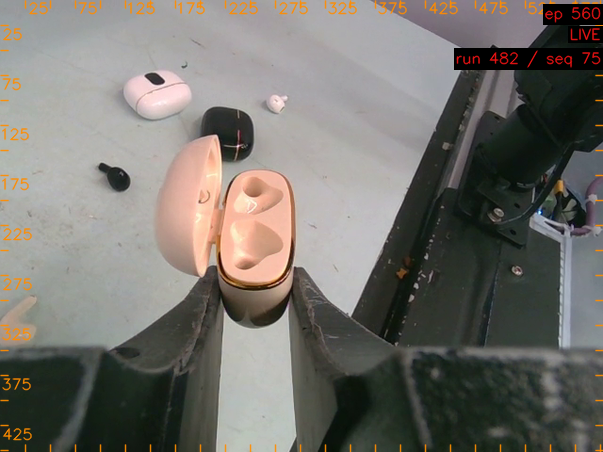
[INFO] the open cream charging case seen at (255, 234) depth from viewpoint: 12 cm
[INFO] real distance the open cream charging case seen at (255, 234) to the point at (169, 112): 26 cm
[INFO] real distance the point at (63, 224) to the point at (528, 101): 38 cm
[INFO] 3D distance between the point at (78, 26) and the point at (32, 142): 17 cm
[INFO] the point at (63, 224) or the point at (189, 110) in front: The point at (63, 224)
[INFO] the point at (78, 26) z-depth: 38 cm
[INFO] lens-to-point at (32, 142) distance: 29 cm
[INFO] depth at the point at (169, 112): 34 cm
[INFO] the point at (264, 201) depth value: 13 cm
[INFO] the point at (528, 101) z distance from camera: 36 cm
